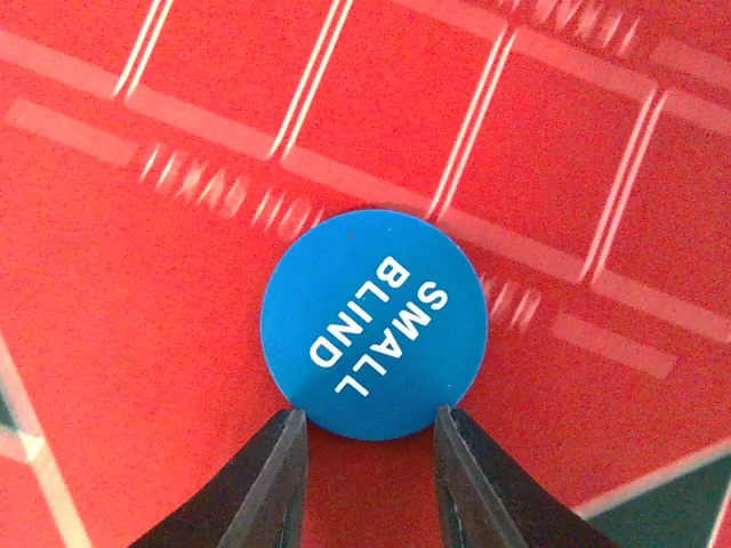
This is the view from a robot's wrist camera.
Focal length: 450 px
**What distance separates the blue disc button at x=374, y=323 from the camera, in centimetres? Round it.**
9

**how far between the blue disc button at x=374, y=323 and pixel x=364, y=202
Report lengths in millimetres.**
27

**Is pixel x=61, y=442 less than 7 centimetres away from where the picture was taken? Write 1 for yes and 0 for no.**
0

